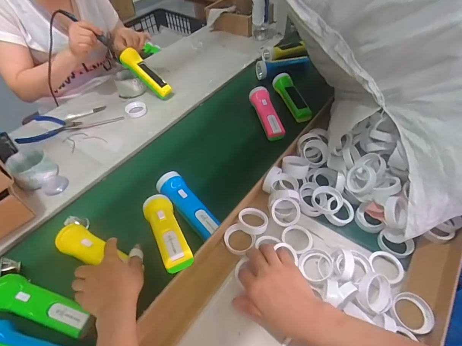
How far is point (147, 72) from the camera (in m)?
0.752
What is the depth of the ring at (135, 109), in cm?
75.2
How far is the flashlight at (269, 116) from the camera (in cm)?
69.3
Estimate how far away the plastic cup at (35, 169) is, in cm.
60.2
